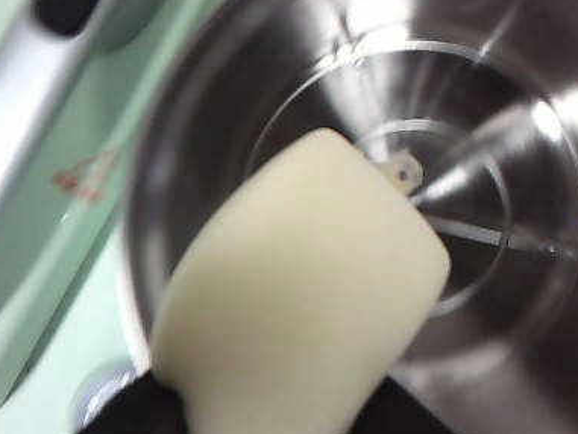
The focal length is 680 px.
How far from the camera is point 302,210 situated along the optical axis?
104 millimetres

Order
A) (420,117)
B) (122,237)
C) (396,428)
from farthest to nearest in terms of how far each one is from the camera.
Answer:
(420,117)
(122,237)
(396,428)

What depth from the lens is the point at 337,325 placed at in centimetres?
10.2

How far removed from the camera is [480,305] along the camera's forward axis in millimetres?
220

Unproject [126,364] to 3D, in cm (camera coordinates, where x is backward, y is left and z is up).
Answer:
(-25.9, 6.2, -5.6)

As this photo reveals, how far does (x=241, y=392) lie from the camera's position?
0.102 metres

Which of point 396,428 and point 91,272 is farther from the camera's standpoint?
point 91,272

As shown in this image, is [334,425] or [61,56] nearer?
[334,425]

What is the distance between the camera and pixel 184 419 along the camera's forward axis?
0.342 ft

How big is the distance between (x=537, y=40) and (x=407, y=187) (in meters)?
0.057

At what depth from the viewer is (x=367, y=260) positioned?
0.341ft

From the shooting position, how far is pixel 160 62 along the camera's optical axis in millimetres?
217

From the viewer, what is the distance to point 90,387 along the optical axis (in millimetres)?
260

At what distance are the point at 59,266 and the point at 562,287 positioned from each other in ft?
0.532

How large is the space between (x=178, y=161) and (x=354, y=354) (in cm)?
8.9

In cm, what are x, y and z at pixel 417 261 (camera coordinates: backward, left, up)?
(-10.6, -2.0, -0.7)

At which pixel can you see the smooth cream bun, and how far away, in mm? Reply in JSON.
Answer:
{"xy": [293, 314], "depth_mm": 102}
